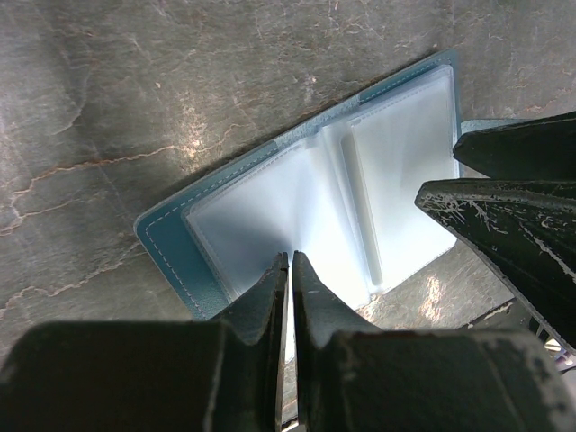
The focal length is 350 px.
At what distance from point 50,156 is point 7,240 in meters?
0.03

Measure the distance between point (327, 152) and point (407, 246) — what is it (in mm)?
76

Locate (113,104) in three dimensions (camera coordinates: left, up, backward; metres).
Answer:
(0.053, 0.033, -0.103)

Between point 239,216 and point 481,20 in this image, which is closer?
point 239,216

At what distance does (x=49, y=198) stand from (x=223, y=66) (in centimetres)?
6.7

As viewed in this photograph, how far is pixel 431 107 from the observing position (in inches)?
6.49

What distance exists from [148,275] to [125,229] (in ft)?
0.07

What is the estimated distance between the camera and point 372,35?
14.3 centimetres

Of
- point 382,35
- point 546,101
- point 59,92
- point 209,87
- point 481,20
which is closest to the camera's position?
point 59,92

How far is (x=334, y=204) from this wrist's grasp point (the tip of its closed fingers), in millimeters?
33

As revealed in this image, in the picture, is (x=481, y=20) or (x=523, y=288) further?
(x=481, y=20)

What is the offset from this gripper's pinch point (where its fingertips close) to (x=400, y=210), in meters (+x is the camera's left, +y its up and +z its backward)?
(-0.055, 0.023, -0.026)

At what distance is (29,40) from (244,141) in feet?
0.22

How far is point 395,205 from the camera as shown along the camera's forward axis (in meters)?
0.17

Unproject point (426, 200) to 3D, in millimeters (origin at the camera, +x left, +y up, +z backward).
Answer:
(-55, 7, -146)

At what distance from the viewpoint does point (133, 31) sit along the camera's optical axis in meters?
0.10

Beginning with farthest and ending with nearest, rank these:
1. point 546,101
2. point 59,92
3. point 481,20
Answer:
point 546,101, point 481,20, point 59,92

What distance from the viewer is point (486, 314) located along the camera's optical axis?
0.30m

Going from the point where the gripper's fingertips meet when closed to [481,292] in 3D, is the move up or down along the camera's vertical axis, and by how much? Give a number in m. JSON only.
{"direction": "down", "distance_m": 0.041}

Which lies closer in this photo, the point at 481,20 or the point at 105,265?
the point at 105,265

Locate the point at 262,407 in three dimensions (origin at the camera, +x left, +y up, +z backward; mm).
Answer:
(5, -33, -61)

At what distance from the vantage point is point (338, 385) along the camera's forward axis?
0.03 m

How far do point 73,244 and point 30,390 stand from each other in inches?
3.68

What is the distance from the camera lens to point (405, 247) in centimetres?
18.8

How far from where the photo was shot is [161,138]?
11.4 centimetres

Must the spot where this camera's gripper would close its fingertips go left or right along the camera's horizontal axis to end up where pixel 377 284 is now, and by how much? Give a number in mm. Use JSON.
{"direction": "right", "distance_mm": 47}

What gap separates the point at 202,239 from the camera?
13.1cm
